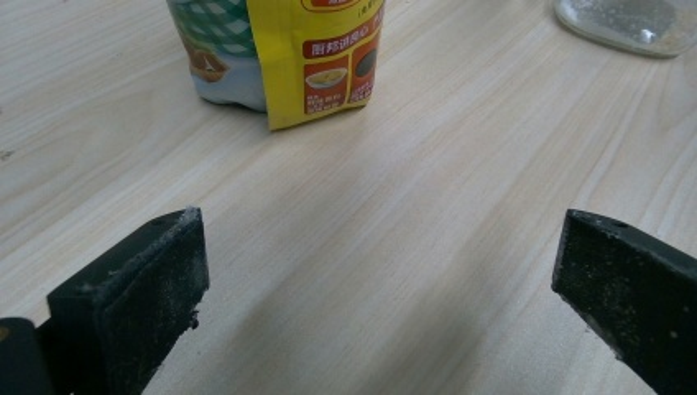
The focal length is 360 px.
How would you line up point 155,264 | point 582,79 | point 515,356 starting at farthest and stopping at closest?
point 582,79, point 515,356, point 155,264

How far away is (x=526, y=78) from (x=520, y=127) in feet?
0.112

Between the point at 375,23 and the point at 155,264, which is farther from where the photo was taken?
the point at 375,23

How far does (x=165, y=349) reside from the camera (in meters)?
0.072

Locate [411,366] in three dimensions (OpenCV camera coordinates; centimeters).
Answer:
(2.0, 5.2, 11.1)

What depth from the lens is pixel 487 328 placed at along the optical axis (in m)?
0.117

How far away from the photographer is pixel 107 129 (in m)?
0.151

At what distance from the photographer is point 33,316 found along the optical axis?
0.113 meters

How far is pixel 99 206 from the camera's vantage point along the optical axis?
133 millimetres

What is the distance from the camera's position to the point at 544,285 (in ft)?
0.410

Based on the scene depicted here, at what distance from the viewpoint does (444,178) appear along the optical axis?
145 mm

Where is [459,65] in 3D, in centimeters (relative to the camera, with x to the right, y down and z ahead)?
(5.6, -6.7, 17.9)

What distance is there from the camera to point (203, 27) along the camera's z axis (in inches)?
4.25

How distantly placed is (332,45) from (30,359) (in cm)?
10.5

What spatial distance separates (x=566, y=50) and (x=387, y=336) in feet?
0.578

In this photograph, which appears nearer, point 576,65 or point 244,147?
point 244,147

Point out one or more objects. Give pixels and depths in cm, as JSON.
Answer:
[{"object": "pouch", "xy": [313, 56], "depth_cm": 11.7}]

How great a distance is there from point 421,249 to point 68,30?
0.681 feet
